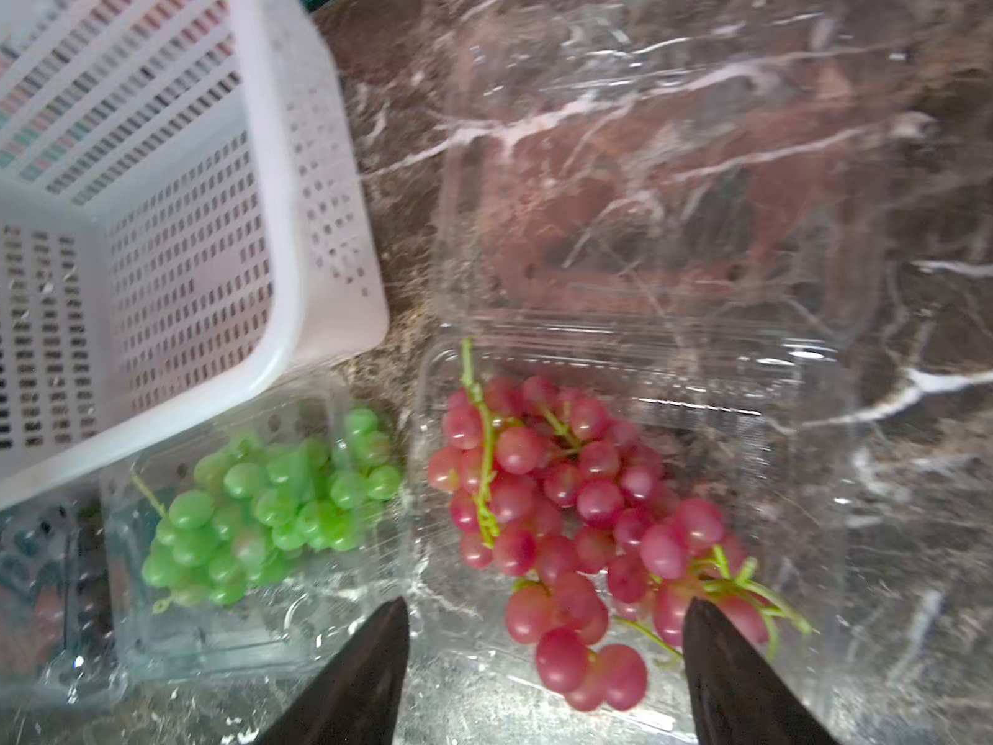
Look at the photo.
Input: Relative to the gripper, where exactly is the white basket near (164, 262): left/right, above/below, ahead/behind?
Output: Left 11.7 inches / up 0.8 inches / forward 10.5 inches
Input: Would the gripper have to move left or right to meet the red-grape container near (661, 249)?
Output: Right
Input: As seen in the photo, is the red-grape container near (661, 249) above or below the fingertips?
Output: Above
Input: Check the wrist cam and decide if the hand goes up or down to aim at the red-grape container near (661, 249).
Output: Up
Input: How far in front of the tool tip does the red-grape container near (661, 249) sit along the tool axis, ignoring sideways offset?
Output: ~6.1 inches
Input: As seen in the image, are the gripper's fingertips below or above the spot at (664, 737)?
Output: Above
